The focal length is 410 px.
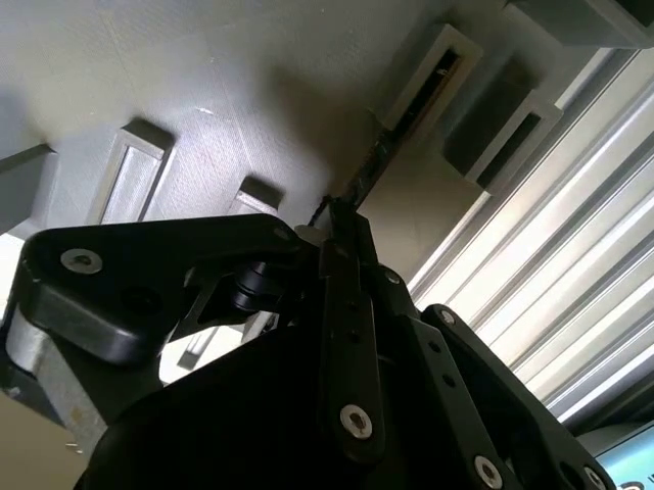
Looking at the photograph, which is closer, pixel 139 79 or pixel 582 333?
pixel 139 79

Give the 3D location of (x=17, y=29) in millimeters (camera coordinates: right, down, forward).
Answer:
(-106, -74, 138)

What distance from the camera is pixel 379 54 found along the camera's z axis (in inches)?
5.69

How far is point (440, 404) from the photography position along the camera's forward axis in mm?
72

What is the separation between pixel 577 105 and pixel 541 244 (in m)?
0.064

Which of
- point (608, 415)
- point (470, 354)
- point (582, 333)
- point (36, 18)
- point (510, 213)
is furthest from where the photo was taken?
point (608, 415)

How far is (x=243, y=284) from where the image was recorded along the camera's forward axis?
10.4cm

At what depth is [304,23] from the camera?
139mm

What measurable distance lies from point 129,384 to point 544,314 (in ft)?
0.685

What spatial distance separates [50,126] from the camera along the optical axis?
0.153 meters

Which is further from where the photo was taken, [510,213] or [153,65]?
[510,213]

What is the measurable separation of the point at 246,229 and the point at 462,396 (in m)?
0.065

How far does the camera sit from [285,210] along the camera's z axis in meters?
0.172

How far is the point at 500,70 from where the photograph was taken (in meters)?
0.148

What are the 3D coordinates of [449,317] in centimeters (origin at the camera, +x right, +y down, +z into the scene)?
(3.5, 2.1, 11.5)

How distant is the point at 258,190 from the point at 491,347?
154mm

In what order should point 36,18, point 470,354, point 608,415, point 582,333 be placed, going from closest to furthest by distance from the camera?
point 470,354 → point 36,18 → point 582,333 → point 608,415

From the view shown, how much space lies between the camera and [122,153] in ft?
0.490

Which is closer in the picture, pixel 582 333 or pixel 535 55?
pixel 535 55

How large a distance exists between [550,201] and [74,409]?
0.622 ft

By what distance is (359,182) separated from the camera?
163mm

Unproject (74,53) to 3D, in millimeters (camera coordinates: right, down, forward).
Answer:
(-89, -67, 141)
